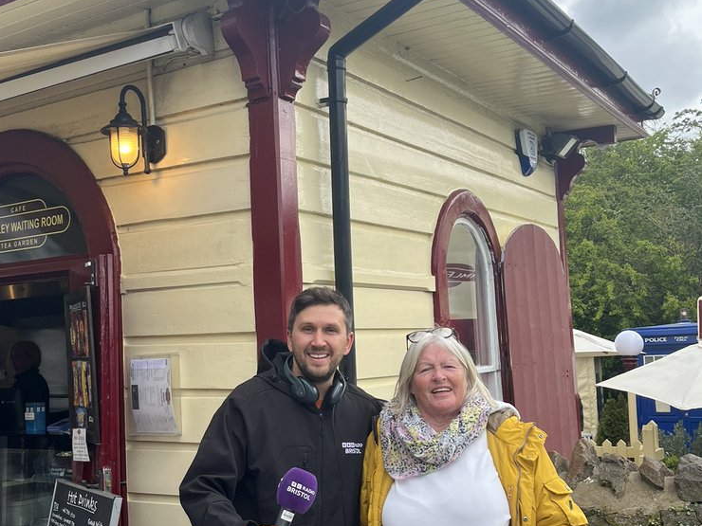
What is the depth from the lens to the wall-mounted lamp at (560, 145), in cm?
658.6
